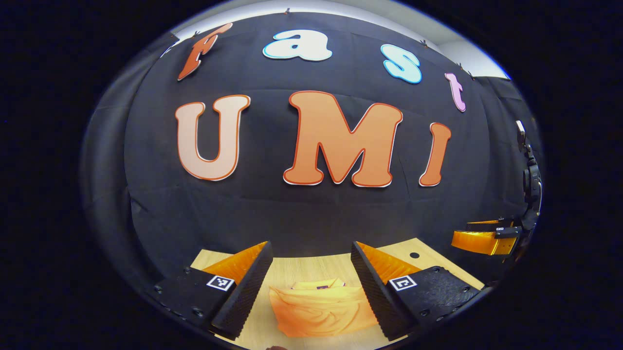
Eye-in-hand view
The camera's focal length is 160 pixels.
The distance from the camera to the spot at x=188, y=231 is 497 mm.
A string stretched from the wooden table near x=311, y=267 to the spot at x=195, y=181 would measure 591 mm.
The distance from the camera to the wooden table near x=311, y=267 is 528 mm.
